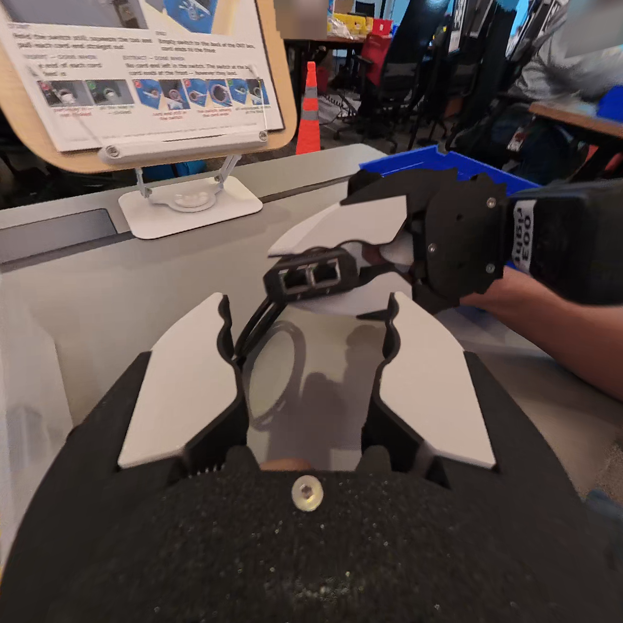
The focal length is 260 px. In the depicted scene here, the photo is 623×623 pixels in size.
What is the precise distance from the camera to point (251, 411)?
0.26 metres

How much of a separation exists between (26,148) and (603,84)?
266.6 centimetres

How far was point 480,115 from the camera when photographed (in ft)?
5.84

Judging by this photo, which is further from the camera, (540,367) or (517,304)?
(540,367)

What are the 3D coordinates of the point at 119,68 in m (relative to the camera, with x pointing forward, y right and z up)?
(0.297, -0.218, 0.276)

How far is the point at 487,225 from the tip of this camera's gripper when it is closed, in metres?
0.12

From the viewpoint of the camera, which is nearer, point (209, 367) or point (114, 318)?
point (209, 367)

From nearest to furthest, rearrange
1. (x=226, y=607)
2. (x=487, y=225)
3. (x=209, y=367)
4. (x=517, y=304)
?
(x=226, y=607), (x=209, y=367), (x=487, y=225), (x=517, y=304)

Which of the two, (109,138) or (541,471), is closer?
(541,471)

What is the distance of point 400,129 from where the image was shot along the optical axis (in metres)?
3.25

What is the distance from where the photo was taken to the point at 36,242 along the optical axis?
38.6cm

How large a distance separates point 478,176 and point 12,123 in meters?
0.44

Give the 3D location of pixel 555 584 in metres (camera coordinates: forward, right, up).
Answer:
(0.042, 0.039, -0.043)

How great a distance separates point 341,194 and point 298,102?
8.781 feet

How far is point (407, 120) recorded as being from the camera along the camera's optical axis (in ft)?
11.22

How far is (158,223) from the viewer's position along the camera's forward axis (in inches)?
17.18

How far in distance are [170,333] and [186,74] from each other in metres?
0.40

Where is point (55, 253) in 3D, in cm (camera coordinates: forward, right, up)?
(37.4, -36.6, 8.2)

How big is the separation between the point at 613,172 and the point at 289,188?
95.31 inches

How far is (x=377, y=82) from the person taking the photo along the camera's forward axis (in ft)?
7.36

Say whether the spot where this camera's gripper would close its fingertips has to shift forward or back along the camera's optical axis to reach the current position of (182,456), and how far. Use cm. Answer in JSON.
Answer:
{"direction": "back", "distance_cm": 8.4}

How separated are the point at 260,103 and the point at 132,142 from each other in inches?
7.35

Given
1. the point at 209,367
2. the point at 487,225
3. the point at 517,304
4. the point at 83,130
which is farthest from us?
the point at 83,130

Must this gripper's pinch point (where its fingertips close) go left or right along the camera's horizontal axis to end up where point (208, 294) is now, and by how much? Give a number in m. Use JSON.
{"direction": "left", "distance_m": 0.137}

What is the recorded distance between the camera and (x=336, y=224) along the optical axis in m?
0.16

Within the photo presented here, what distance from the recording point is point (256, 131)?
370 mm

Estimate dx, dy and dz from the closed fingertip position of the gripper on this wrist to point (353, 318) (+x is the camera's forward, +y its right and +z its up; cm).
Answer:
(19.8, 5.6, -1.9)
